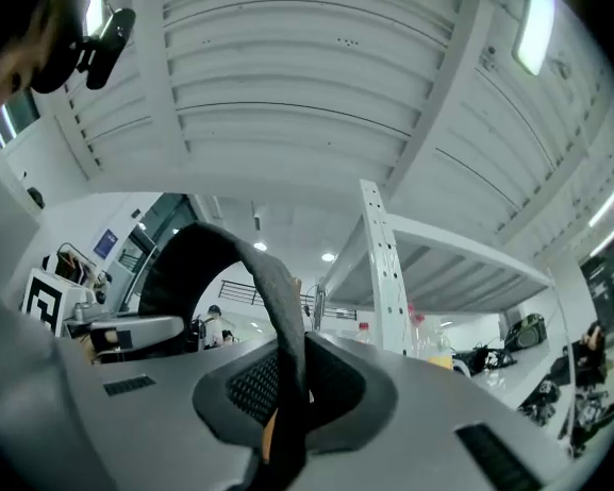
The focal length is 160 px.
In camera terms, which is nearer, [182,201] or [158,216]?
[158,216]

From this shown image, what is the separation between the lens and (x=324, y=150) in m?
1.17

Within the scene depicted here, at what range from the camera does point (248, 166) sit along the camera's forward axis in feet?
3.96

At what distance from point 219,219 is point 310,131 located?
4.08m

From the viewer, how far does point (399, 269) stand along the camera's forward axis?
0.26 meters

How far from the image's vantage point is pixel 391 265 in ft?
0.86

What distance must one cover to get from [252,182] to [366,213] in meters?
1.08

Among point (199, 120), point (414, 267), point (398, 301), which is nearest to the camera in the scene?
point (398, 301)

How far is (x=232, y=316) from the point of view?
501.7cm

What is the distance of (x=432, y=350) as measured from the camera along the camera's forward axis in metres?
0.20

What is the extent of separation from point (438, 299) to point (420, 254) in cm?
55.5

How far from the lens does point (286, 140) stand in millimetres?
1120

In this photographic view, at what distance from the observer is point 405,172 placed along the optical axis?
105.1 cm

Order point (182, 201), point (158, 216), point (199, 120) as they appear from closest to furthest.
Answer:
point (199, 120) < point (158, 216) < point (182, 201)

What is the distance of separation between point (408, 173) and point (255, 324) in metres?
5.65

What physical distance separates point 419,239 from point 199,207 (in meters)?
4.86

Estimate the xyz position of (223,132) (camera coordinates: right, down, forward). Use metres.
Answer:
(-0.657, -0.916, 1.052)

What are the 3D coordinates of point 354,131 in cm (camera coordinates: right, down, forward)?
(35.7, -84.7, 103.0)

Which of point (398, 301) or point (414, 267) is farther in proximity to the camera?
point (414, 267)

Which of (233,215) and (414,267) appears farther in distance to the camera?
(233,215)

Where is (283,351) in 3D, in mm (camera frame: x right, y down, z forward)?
(-14, 63, 85)

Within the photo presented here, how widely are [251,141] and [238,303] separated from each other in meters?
5.63

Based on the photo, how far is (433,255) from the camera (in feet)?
1.36
